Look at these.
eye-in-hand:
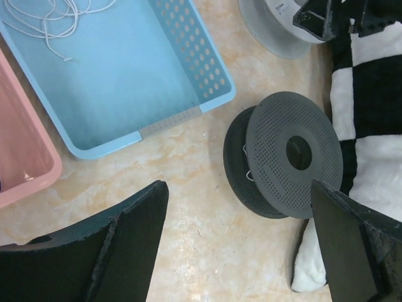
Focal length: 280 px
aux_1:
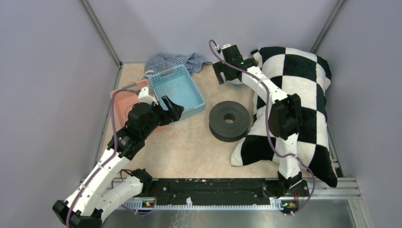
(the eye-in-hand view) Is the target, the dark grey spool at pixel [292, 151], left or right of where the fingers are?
right

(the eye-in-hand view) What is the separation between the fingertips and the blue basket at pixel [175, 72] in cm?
31.2 cm

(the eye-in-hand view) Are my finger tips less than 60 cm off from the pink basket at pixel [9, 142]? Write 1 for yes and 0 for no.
1

